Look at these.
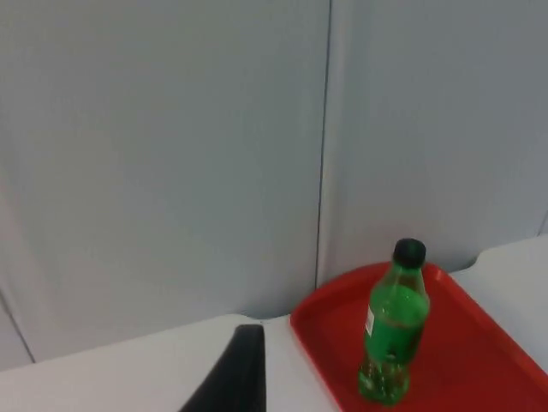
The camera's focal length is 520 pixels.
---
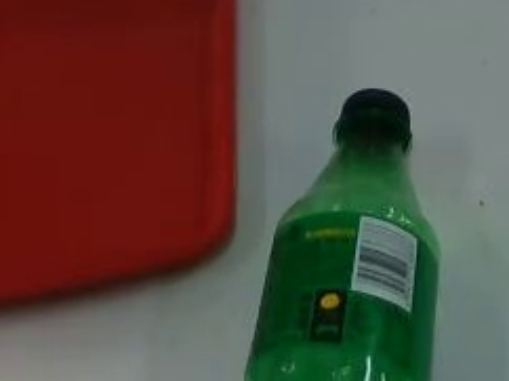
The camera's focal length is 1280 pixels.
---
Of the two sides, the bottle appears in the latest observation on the right.
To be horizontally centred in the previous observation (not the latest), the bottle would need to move left.
